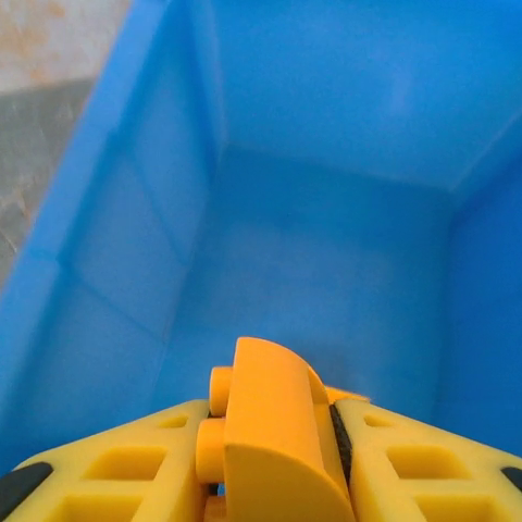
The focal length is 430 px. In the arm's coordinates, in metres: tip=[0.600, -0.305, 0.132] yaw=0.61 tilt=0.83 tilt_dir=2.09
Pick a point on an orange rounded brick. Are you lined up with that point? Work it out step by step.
Orange rounded brick: pixel (264, 385)
Going straight down, the gripper lands at: (274, 420)
Error right in the picture ≈ -0.004 m
Error up in the picture ≈ 0.005 m
Picture right, in the arm's axes = (cos(yaw), sin(yaw)) = (cos(0.61), sin(0.61)) = (0.820, 0.573)
Picture up, in the arm's axes = (-sin(yaw), cos(yaw)) = (-0.573, 0.820)
Move = error right × picture right + error up × picture up = -0.004 × (0.820, 0.573) + 0.005 × (-0.573, 0.820) = (-0.006, 0.002) m
Goal = tip + move = (0.600, -0.305) + (-0.006, 0.002) = (0.594, -0.303) m
Length of the move = √((-0.006)² + 0.002²) = 0.006 m
Lined up (within 0.02 m)? 0.006 < 0.02, so yes
